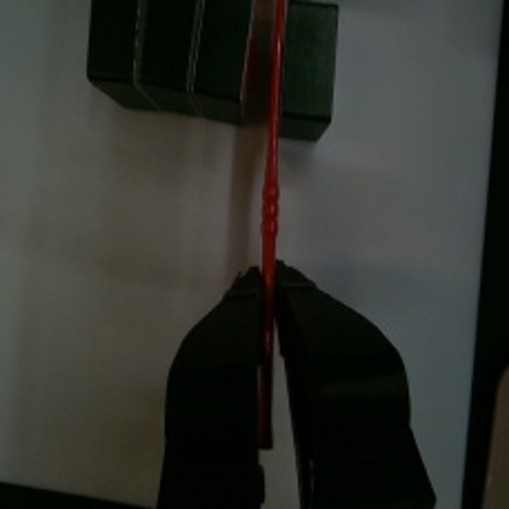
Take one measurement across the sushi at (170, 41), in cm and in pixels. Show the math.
Physical span ≈ 1.9 cm
Opposite edges: (142, 40), (195, 43)
Span in pixels = √((195 - 142)² + (43 - 40)²) = 53 px
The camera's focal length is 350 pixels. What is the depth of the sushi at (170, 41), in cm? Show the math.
Distance = focal length × physical span / span in pixels = 350 × 1.9 / 53 = 12.5 cm
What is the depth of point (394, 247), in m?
0.157
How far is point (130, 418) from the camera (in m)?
0.160
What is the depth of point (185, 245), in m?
0.159
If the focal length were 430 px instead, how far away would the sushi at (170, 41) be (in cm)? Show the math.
Distance = focal length × physical span / span in pixels = 430 × 1.9 / 53 = 15.4 cm
